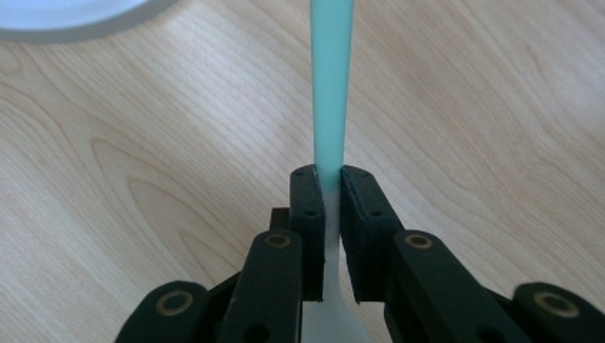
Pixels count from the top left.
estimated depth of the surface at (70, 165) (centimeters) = 16.1
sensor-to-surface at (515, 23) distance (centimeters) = 19.4
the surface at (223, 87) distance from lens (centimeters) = 17.2
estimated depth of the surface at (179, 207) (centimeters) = 16.5
